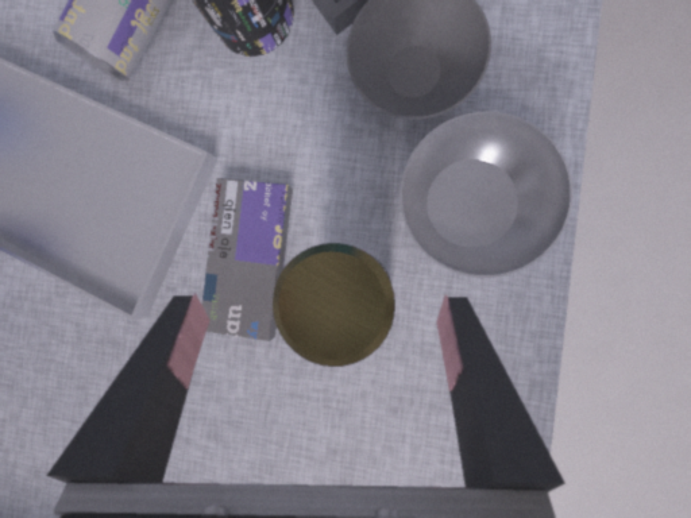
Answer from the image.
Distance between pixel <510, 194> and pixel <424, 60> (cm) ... 12.3 cm
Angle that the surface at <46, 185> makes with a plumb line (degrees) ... 90°
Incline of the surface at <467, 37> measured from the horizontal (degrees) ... 48°
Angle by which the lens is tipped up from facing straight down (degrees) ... 7°
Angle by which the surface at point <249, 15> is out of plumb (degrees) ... 0°
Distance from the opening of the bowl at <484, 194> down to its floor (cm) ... 3.4 cm
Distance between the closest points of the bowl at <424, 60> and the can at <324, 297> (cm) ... 9.6 cm
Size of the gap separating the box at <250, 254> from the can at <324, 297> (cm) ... 3.4 cm
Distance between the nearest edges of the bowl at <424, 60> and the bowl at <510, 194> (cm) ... 0.7 cm
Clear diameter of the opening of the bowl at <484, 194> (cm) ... 10.7 cm
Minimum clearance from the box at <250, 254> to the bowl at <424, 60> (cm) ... 8.3 cm
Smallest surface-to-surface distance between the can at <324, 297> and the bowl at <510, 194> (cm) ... 2.6 cm
